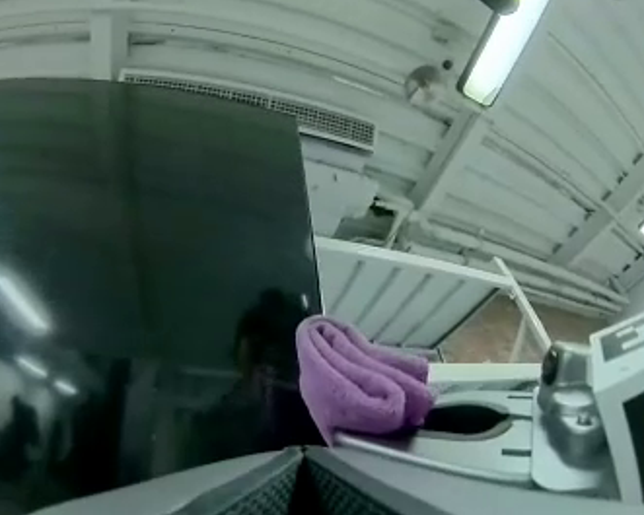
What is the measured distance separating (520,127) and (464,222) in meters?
0.803

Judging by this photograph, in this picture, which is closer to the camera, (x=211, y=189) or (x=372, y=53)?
(x=211, y=189)

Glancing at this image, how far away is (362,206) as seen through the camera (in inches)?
65.81

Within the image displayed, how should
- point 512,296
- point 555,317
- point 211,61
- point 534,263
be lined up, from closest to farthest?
point 512,296
point 211,61
point 534,263
point 555,317

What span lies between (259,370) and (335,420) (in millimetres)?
65

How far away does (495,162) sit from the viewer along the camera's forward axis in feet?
6.293

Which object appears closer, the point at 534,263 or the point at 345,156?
the point at 345,156

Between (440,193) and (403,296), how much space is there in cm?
95.9

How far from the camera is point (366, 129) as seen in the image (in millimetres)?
1452

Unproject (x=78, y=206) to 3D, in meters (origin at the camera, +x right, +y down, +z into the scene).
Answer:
(-0.204, -0.050, 0.205)

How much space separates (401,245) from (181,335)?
1.796 meters

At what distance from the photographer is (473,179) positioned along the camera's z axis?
78.63 inches

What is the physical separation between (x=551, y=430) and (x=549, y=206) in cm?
286.7

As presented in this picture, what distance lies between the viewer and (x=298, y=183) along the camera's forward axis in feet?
1.101

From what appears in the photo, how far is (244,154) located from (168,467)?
321 mm

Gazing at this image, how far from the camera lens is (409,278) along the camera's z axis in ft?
3.530

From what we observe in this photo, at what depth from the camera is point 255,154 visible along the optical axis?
0.348 metres

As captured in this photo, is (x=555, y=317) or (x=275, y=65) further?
(x=555, y=317)

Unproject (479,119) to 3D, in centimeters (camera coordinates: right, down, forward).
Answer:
(84.6, -75.9, 147.2)

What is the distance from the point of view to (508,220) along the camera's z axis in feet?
7.490

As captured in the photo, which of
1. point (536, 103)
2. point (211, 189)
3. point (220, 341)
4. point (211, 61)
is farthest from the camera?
point (536, 103)

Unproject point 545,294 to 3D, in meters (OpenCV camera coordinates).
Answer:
(2.209, 0.294, 2.548)

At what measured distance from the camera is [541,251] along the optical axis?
2607mm
